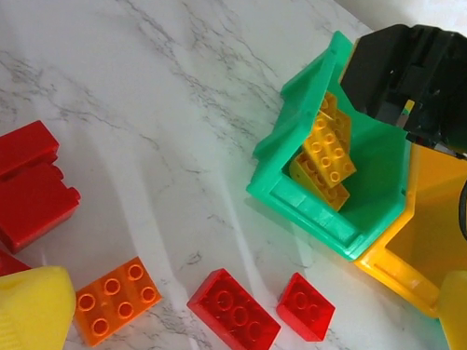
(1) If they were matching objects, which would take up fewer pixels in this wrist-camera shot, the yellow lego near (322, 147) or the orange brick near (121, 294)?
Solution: The yellow lego.
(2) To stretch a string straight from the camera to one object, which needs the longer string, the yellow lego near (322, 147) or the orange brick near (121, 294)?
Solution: The yellow lego.
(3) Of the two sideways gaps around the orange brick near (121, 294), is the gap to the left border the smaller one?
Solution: Yes.
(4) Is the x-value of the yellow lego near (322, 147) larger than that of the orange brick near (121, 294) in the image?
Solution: Yes.
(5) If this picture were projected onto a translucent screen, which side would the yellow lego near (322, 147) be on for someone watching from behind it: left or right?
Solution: Left.
